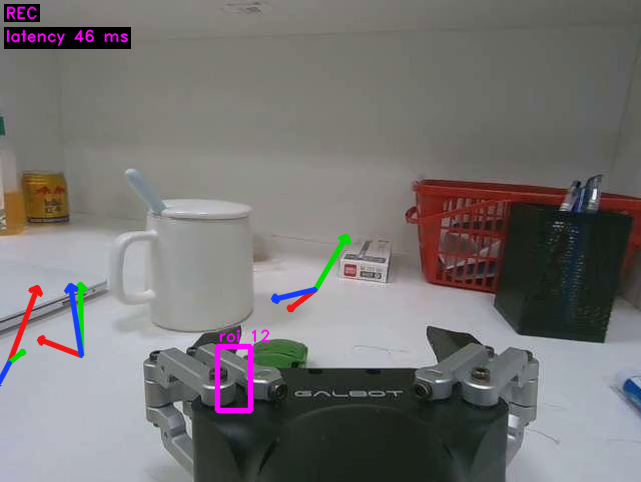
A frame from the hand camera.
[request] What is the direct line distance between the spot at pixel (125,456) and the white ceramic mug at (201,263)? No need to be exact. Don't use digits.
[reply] Fifteen centimetres
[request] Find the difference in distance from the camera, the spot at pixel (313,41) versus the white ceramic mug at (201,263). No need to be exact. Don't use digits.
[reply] Thirty centimetres
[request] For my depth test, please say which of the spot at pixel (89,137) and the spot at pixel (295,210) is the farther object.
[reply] The spot at pixel (89,137)
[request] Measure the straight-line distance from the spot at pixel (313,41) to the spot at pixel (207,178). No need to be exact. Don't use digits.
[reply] Twenty-nine centimetres
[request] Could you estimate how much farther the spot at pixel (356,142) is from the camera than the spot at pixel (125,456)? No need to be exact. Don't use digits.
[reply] Forty-three centimetres
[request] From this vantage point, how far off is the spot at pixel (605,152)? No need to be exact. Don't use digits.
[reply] Fifty-three centimetres
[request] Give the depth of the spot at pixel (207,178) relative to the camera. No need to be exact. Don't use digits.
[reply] Seventy centimetres
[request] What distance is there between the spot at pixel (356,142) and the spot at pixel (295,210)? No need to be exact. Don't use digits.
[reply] Fifteen centimetres
